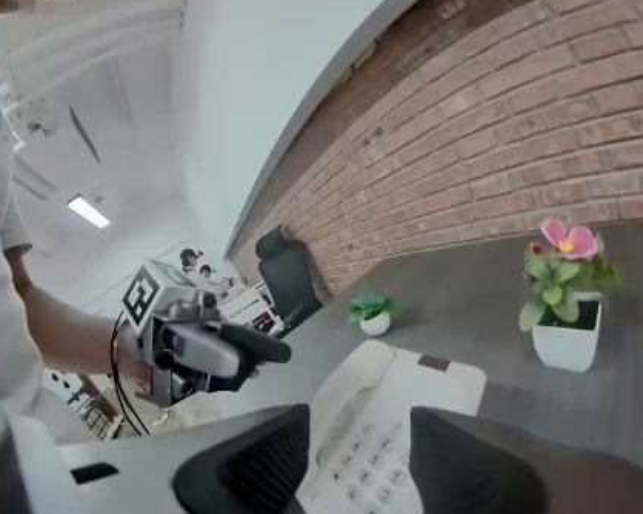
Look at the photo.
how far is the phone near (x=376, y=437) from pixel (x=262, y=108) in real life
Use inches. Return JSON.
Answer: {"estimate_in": 45.7}
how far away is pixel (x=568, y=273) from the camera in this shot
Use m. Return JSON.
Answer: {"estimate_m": 0.132}
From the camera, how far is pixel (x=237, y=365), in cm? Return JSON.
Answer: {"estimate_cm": 17.9}
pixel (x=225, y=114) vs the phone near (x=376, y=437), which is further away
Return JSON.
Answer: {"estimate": "pixel (x=225, y=114)"}
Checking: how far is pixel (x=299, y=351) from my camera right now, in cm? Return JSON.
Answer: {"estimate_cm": 57.8}
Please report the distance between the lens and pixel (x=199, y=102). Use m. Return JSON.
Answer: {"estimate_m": 1.494}
